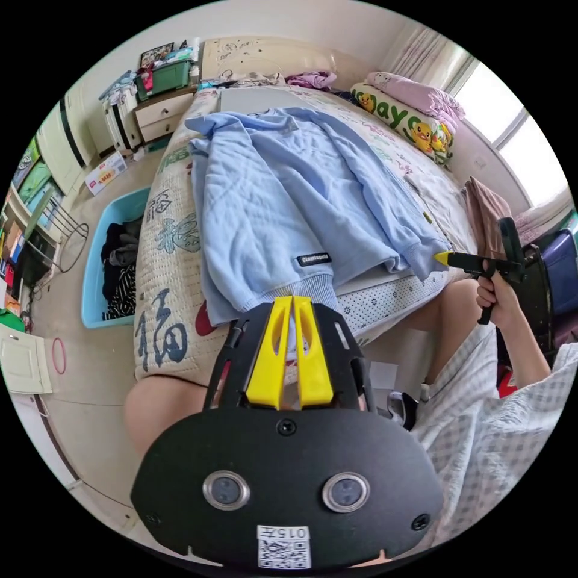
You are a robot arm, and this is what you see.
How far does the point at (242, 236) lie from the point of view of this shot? About 0.181 metres.
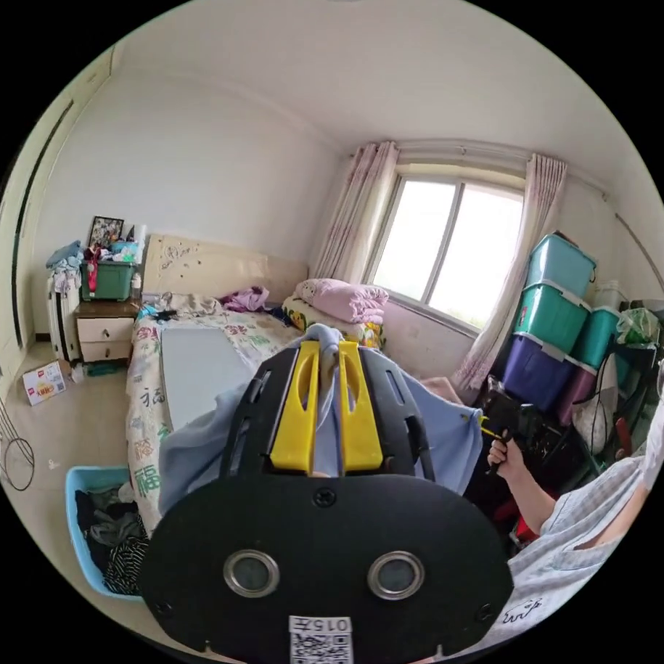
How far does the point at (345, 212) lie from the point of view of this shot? About 2.023 metres.
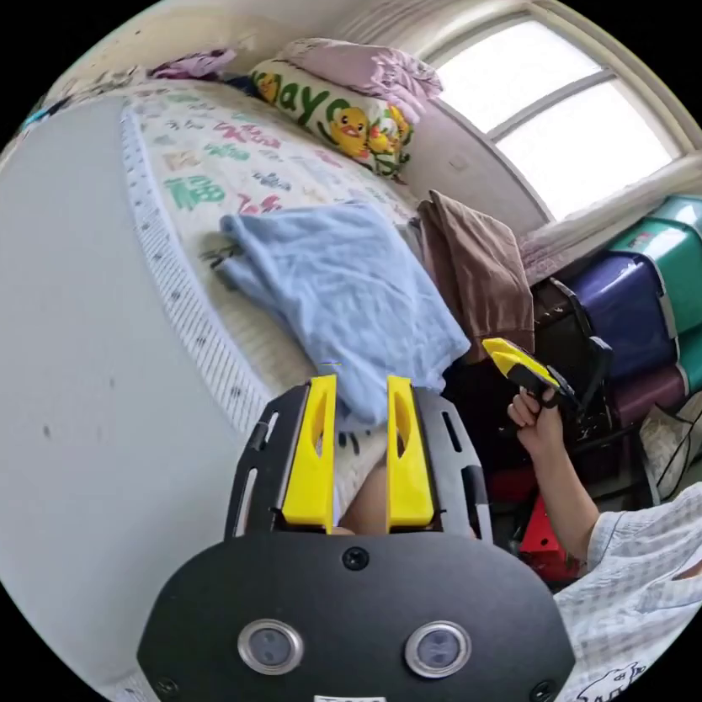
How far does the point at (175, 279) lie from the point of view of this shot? About 0.178 metres.
